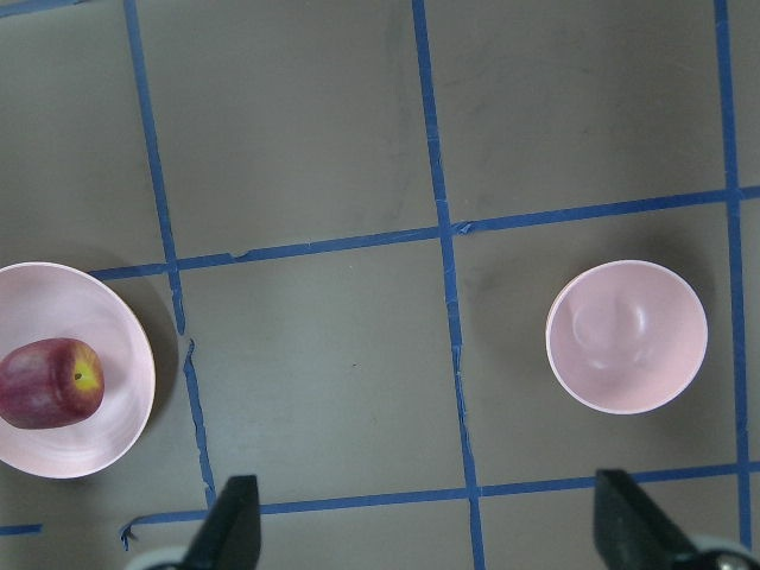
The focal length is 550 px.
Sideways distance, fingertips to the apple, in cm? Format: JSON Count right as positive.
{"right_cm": -27.3}

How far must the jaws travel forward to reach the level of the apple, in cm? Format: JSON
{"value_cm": 26.3}

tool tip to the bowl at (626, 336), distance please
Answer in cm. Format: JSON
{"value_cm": 36.2}

